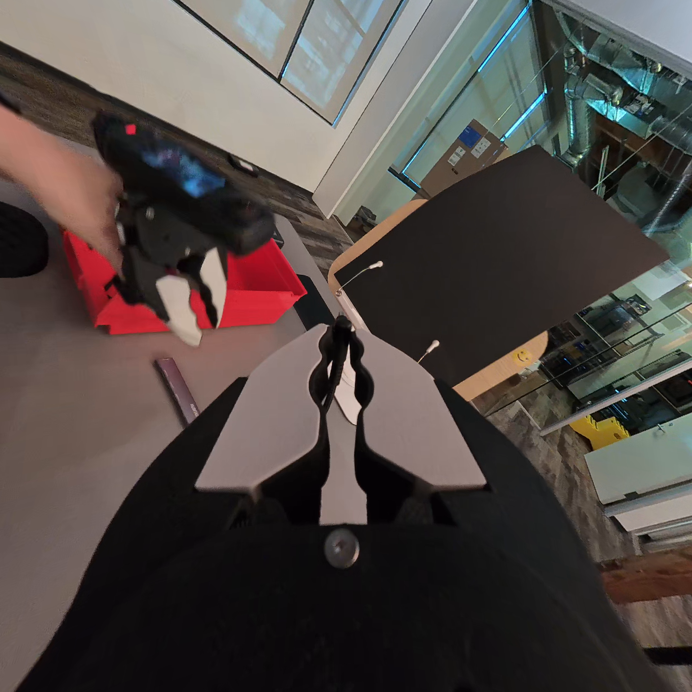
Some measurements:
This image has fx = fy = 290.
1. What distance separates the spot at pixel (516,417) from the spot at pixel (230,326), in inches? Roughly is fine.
~141 in.
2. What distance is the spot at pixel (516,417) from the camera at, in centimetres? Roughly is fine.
~327 cm.
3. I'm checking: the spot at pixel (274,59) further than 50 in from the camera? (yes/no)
Yes.
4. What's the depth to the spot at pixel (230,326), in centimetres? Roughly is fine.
~51 cm.
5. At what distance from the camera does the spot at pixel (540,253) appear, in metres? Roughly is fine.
~0.45 m.
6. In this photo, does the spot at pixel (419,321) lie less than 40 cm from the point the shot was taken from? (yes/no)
No.
